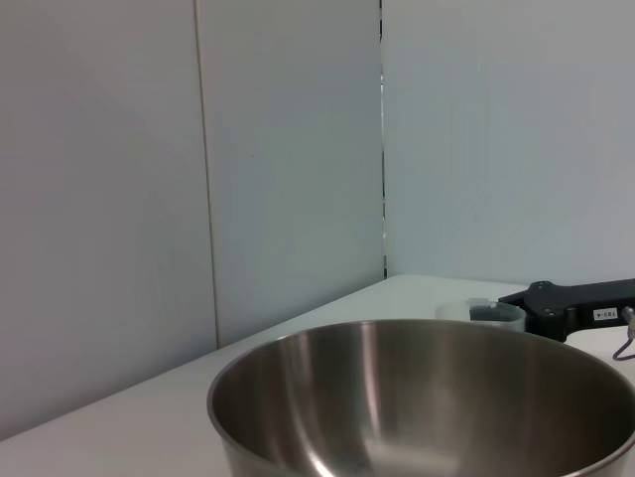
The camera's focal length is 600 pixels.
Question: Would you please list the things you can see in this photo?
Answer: A metal bowl, a pale cup-like object, a black arm-like device with a label, a white surface and pale wall panels.

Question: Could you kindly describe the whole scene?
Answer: A shiny metal bowl sits in the foreground on a white surface, partly cut off by the bottom of the photo. Behind it on the right are a pale, round cup-like object and a black arm-like device with a small white label. Plain white and grey panels enclose the background.

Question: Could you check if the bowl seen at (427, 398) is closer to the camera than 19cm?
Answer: No

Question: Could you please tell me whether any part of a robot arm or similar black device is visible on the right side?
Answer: Yes, a black device is visible.

